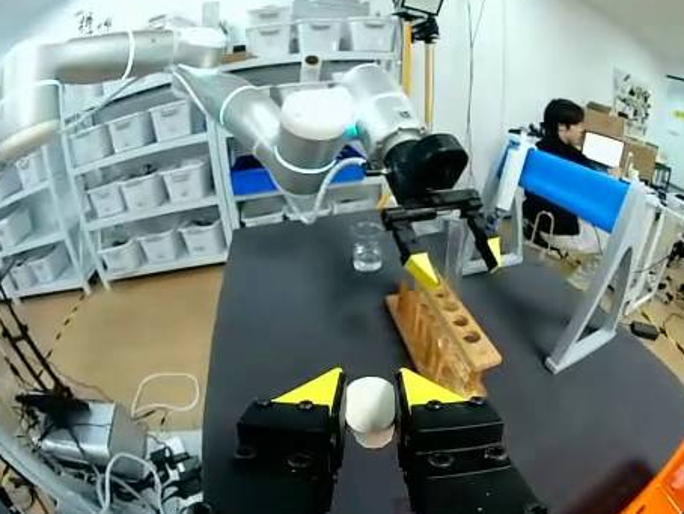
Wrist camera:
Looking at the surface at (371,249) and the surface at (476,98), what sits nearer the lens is the surface at (371,249).
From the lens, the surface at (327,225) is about 33.9 in away.
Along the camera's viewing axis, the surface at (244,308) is 22.0 in out.
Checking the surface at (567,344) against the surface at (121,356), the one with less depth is the surface at (567,344).
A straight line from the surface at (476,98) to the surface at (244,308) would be 109.8 in long.
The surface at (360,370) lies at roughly 16.6 in from the camera.
